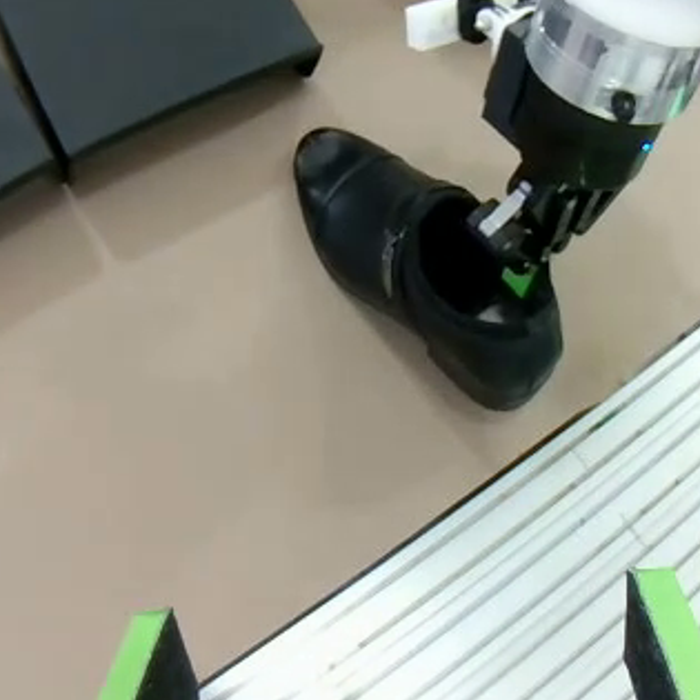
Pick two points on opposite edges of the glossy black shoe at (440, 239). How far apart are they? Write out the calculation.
Physical span ≈ 9.7 cm
Opposite edges: (381, 309), (475, 200)
Span in pixels = √((475 − 381)² + (309 − 200)²) = 144 px
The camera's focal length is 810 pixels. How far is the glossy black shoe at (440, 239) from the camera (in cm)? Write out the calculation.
Depth = focal length × physical span / span in pixels = 810 × 9.7 / 144 = 54.6 cm
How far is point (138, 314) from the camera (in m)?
0.56
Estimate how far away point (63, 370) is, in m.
0.53
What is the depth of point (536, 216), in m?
0.44
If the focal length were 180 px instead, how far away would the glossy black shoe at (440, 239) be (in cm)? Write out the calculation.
Depth = focal length × physical span / span in pixels = 180 × 9.7 / 144 = 12.1 cm
